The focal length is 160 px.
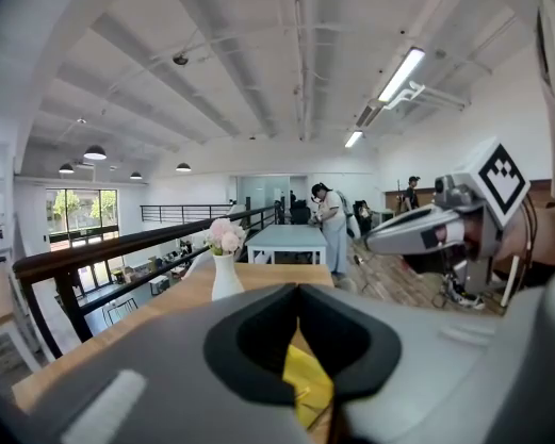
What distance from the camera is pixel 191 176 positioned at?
19.933 ft

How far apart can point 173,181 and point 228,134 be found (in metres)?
3.170

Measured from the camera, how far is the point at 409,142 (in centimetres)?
315.9

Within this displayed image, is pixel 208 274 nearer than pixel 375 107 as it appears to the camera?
Yes

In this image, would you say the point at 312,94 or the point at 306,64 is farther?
the point at 312,94

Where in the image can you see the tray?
[308, 384]

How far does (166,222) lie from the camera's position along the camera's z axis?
6.529m

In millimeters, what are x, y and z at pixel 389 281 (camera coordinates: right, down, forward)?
(1585, 907, 1965)

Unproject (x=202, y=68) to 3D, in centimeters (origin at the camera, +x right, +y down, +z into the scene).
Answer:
(-159.9, -300.6, 227.1)

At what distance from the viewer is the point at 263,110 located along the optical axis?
3.862m

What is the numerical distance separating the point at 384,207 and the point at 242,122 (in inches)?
231.92

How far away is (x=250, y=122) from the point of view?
482.4 cm

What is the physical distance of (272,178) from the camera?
19.073ft

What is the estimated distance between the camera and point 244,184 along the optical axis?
19.684 feet

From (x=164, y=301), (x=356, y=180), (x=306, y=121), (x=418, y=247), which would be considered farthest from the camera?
(x=356, y=180)

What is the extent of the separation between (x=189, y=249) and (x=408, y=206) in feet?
36.277

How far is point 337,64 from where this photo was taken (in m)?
1.886

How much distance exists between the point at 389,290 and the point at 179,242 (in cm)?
1096.7
